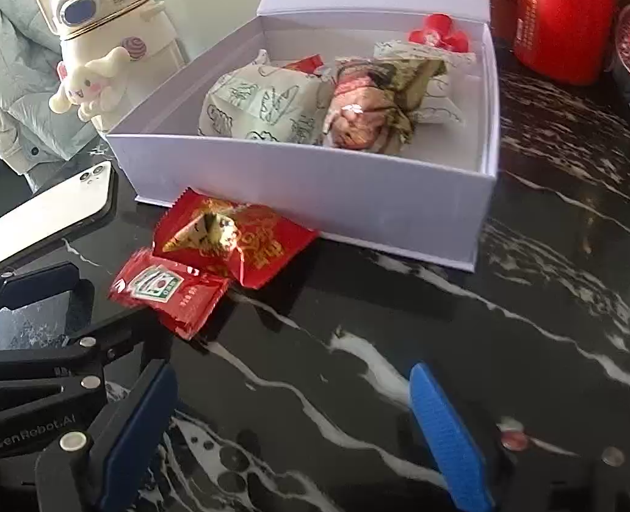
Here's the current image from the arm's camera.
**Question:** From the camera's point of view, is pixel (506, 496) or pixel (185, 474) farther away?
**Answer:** pixel (185, 474)

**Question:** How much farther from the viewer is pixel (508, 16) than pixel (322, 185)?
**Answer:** 13.5 centimetres

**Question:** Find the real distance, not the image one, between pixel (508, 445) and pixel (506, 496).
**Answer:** 1.7 centimetres

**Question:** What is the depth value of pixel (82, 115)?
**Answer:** 23.9 centimetres

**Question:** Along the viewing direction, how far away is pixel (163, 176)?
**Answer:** 21.3 centimetres

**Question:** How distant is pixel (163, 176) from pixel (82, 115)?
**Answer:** 11.2 centimetres

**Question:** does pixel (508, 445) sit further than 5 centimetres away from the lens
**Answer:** yep

